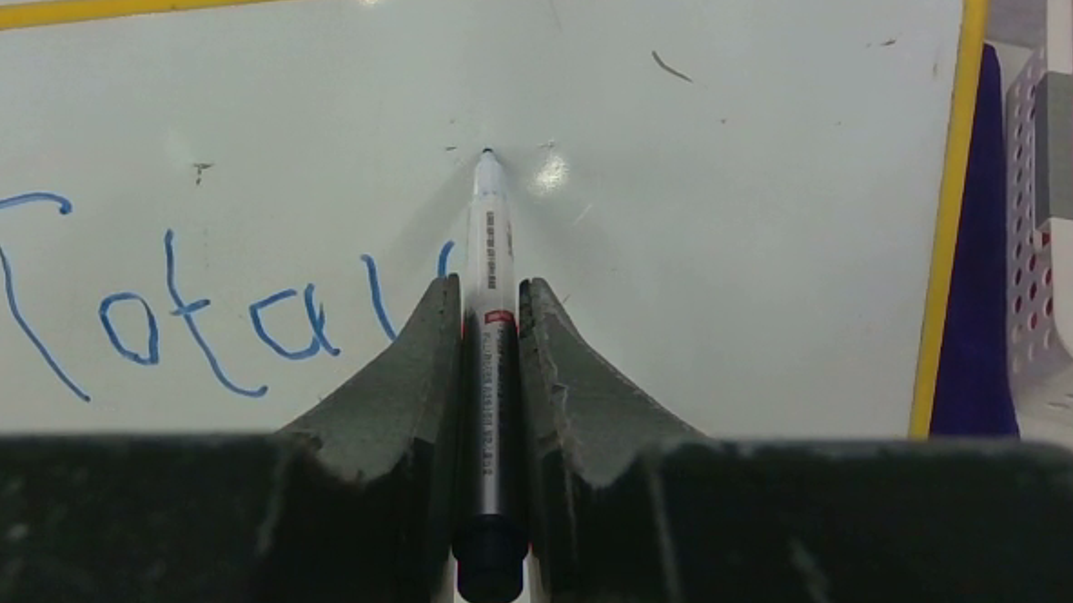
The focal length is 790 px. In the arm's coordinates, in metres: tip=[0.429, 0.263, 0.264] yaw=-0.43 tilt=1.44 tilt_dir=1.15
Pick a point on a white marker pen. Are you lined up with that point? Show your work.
White marker pen: at (489, 231)
Going straight down, the gripper lands at: (492, 292)
Offset right in the picture ≈ -0.001 m
Offset up in the picture ≈ 0.017 m
Picture right, in the arm's axes = (cos(yaw), sin(yaw)) = (cos(-0.43), sin(-0.43)) = (0.909, -0.417)
Picture up, in the arm's axes = (-sin(yaw), cos(yaw)) = (0.417, 0.909)
Move = offset right × picture right + offset up × picture up = -0.001 × (0.909, -0.417) + 0.017 × (0.417, 0.909) = (0.006, 0.016) m
Goal = tip + move = (0.429, 0.263) + (0.006, 0.016) = (0.435, 0.279) m
Length of the move = √(0.006² + 0.016²) = 0.017 m
Lined up (within 0.02 m)? 0.017 < 0.02, so yes
